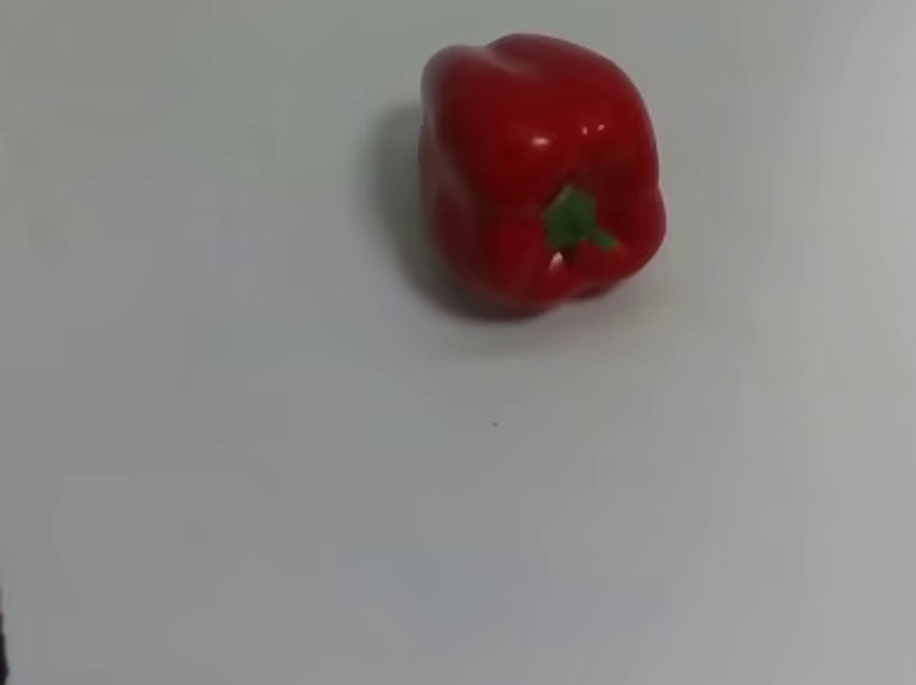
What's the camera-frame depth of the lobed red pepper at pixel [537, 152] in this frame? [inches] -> 16.3
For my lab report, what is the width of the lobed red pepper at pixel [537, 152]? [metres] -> 0.074
